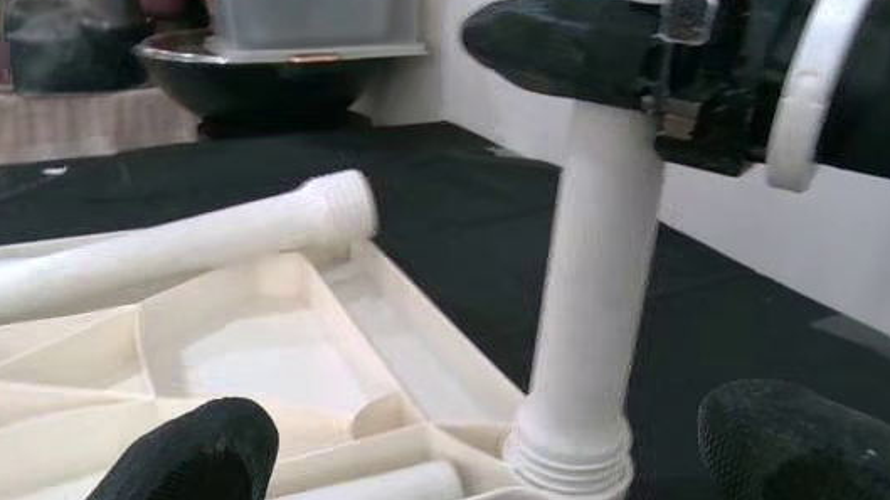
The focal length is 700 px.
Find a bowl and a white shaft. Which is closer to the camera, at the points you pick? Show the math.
Bowl: pixel (189, 76), depth ~ 85.8 cm
White shaft: pixel (330, 211), depth ~ 46.5 cm
Comparison: 46.5 < 85.8
Closer to the camera: white shaft
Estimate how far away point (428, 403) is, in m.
0.384
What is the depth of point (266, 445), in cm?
9.4
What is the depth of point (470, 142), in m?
0.857
